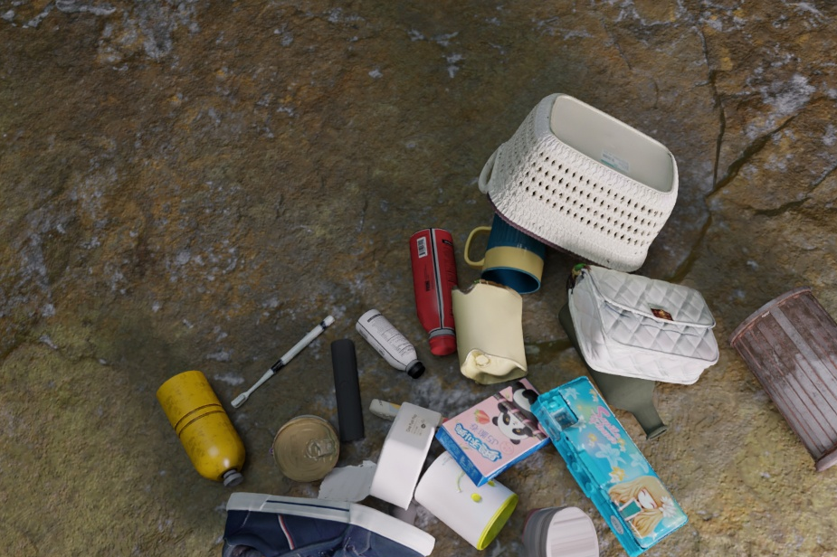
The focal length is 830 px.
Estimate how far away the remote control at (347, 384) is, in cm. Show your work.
Edges: (342, 338), (353, 442)
Physical size across the line of sight ~ 14.5 cm
Size in pixels = sqrt((353 - 342)**2 + (442 - 338)**2) = 105 px
Depth = focal length * physical size / size in pixels = 830 * 14.5 / 105 = 114.6 cm
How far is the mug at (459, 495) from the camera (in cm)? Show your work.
Edges: (426, 470), (504, 525)
Physical size across the line of sight ~ 12.0 cm
Size in pixels = sqrt((504 - 426)**2 + (525 - 470)**2) = 95 px
Depth = focal length * physical size / size in pixels = 830 * 12.0 / 95 = 104.8 cm
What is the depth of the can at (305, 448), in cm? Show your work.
Edges: (271, 448), (340, 448)
Physical size across the line of sight ~ 9.0 cm
Size in pixels = 340 - 271 = 69 px
Depth = focal length * physical size / size in pixels = 830 * 9.0 / 69 = 108.3 cm
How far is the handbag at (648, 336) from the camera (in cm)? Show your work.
Edges: (570, 313), (718, 345)
Physical size across the line of sight ~ 19.1 cm
Size in pixels = sqrt((718 - 570)**2 + (345 - 313)**2) = 151 px
Depth = focal length * physical size / size in pixels = 830 * 19.1 / 151 = 105.0 cm
